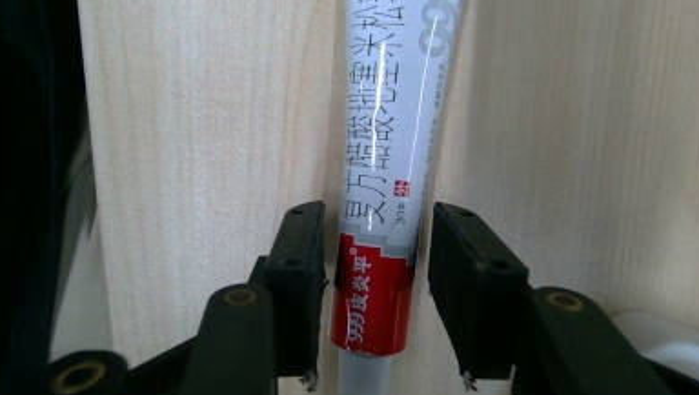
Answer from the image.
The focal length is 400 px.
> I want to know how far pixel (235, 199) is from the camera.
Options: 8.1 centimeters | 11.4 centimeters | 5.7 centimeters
11.4 centimeters
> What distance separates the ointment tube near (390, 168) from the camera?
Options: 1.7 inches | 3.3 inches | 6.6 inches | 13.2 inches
3.3 inches
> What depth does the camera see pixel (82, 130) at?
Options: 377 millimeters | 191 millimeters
191 millimeters
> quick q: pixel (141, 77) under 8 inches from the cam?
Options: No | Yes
Yes
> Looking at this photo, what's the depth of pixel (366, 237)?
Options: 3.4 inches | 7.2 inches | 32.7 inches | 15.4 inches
3.4 inches
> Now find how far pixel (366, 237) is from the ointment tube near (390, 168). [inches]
0.6 inches
